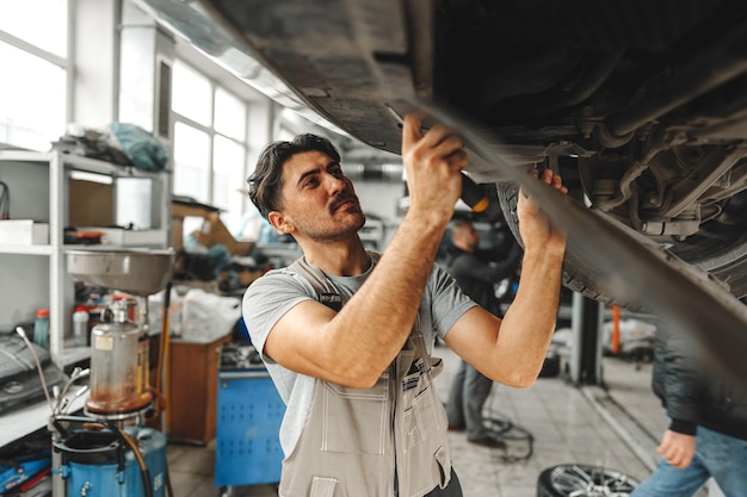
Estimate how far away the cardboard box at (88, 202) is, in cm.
270.7
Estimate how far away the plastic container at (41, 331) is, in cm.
211.7
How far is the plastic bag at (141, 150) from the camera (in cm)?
256.4
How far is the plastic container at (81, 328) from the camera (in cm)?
236.5
